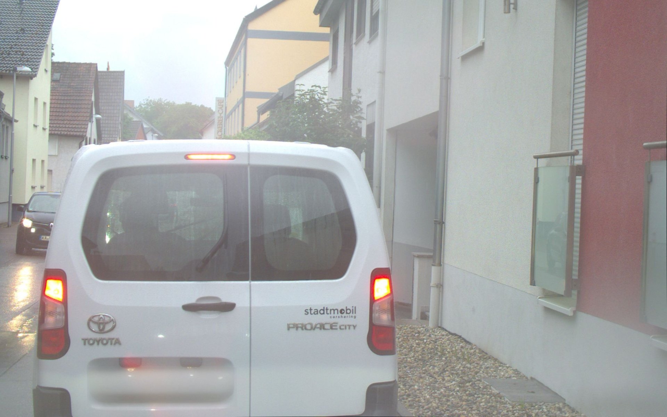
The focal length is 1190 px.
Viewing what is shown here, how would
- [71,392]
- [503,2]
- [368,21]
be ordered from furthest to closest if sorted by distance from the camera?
[368,21], [503,2], [71,392]

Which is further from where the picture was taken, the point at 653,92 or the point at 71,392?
the point at 653,92

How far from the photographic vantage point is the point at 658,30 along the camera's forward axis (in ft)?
23.6

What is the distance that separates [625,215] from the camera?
306 inches

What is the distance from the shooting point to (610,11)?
26.6ft

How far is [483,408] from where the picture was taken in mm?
8714

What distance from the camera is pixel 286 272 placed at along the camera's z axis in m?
5.59

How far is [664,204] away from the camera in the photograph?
6.83m

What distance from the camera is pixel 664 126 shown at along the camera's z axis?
7085mm

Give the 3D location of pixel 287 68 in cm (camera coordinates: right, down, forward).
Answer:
(-201, -613, 5425)

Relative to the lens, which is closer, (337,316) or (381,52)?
(337,316)

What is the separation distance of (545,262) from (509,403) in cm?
121

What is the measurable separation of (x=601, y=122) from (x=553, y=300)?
1.71 metres

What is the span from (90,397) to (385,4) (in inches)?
687

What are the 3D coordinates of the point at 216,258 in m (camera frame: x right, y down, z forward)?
(-0.53, 0.25, 5.51)

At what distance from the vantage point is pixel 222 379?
5.44m

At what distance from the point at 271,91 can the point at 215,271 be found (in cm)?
4908

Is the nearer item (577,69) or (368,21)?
(577,69)

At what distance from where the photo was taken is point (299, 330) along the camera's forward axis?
17.9ft

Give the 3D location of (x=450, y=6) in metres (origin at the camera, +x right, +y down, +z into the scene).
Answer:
(1.47, -2.44, 14.76)

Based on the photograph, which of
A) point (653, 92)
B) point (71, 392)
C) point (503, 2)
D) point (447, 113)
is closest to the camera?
point (71, 392)

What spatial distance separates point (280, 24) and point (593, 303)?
1845 inches

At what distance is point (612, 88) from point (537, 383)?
9.03 ft
